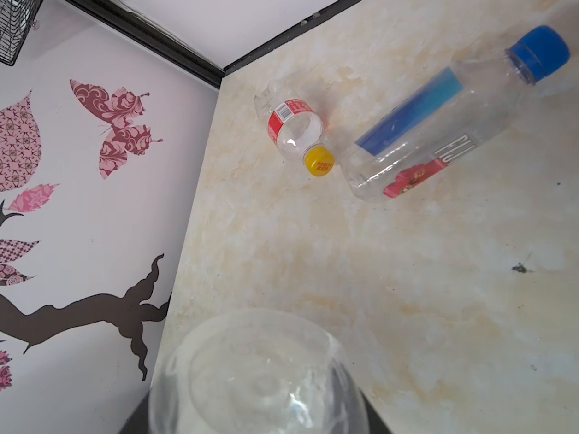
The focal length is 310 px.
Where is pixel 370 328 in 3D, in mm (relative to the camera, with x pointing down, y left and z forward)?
(98, -74, 307)

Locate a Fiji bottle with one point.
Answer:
(440, 126)

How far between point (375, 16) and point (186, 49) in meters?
0.416

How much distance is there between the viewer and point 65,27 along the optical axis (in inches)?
19.74

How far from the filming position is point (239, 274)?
18.50 inches

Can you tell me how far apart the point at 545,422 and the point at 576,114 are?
0.626 ft

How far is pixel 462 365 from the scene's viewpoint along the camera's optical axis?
252 millimetres

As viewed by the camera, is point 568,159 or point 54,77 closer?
point 568,159

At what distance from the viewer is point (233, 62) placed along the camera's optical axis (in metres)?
0.651

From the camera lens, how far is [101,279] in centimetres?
57.6

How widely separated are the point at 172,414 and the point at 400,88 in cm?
35.0

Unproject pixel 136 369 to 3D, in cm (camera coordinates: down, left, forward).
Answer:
(30.7, 33.2, 63.9)

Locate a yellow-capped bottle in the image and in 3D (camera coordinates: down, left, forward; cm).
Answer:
[293,129], at (-9.8, -0.2, 36.9)

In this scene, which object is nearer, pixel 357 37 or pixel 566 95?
pixel 566 95

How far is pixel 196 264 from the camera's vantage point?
57.2cm

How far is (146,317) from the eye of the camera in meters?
0.645

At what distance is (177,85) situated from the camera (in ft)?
2.146

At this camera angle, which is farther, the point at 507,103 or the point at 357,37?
the point at 357,37

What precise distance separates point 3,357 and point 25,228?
20.6cm
